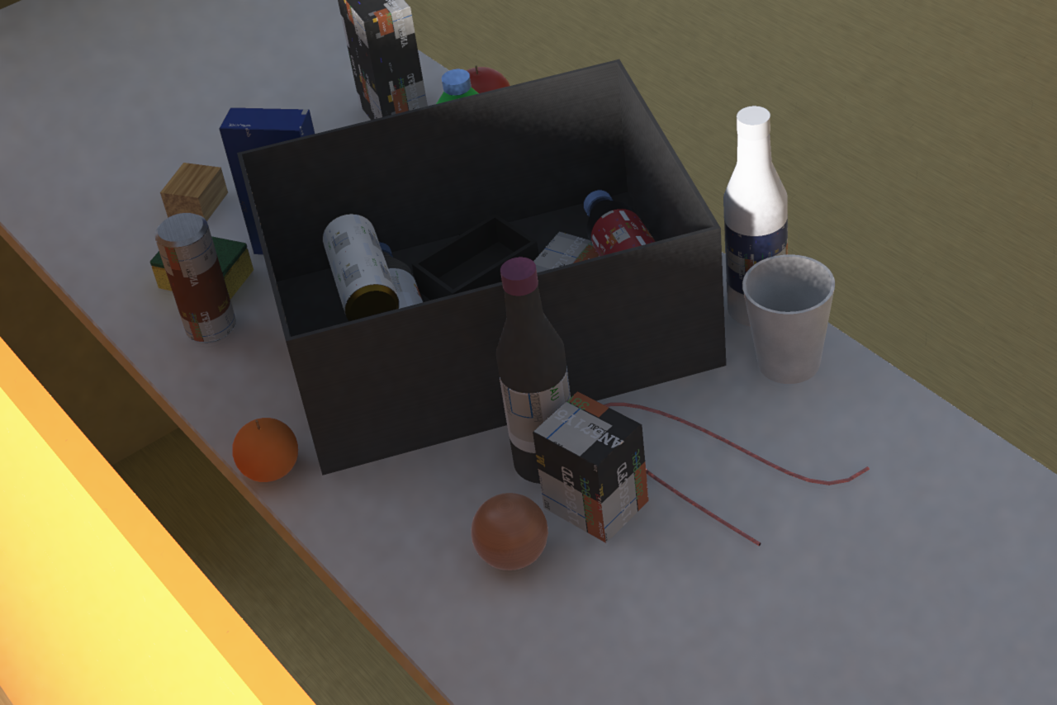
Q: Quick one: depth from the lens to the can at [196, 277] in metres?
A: 1.70 meters
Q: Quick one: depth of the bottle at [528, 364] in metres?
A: 1.47 meters
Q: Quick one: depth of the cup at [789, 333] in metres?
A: 1.57 meters
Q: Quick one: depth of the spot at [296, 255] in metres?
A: 1.80 meters
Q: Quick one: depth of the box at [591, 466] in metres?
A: 1.44 meters
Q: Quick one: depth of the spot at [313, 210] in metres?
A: 1.77 meters
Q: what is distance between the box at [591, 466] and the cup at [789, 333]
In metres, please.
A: 0.25 meters
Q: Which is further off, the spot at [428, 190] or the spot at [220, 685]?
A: the spot at [428, 190]
